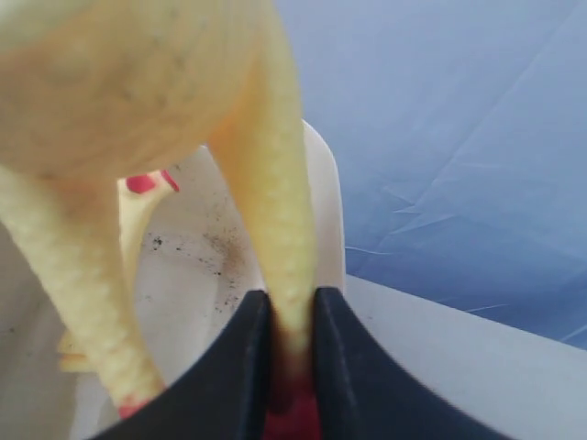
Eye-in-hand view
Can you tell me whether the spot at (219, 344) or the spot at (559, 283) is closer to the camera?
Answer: the spot at (219, 344)
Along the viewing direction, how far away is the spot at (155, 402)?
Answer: 0.069 meters
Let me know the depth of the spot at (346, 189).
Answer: 0.495 meters
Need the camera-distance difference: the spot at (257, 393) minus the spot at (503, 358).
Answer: -0.338 meters
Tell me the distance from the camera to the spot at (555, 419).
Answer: 0.395 meters
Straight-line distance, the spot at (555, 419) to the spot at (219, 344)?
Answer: 0.424 meters
